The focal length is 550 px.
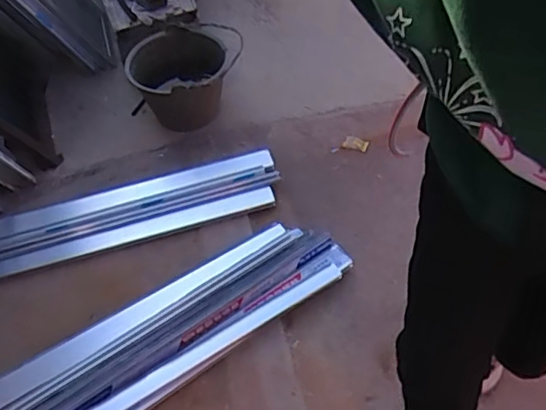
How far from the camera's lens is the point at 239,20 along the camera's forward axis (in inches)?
79.38

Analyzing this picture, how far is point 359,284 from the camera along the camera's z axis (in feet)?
4.483

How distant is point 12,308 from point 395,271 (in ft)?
3.154

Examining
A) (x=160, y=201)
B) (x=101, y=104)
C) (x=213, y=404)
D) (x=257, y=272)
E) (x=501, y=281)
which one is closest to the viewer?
(x=501, y=281)

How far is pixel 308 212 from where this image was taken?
1.501 meters

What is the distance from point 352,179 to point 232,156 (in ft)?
1.159

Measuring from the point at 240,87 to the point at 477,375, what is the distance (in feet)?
4.118

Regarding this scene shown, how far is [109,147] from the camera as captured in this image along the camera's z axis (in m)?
1.695

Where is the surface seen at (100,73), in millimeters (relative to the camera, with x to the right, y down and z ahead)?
(-587, -449, 1867)

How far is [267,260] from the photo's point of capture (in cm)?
136.5

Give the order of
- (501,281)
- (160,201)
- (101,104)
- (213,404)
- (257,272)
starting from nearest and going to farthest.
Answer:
(501,281) → (213,404) → (257,272) → (160,201) → (101,104)

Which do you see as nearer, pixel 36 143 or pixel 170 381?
pixel 170 381

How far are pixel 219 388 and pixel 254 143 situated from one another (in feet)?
2.444

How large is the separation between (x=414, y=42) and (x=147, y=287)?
1.233 metres

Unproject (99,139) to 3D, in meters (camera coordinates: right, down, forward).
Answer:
(-0.549, -0.207, 1.731)

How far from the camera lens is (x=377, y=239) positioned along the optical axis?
143.0 cm

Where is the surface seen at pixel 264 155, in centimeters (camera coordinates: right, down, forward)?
(-2.4, -14.5, 161.1)

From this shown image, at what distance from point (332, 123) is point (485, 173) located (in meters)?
1.239

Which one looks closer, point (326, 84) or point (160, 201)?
point (160, 201)

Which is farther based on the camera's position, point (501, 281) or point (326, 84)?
point (326, 84)

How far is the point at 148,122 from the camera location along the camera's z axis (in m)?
1.760

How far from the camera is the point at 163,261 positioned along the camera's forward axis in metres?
1.469

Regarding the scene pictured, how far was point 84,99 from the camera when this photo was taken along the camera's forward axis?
1.847 m
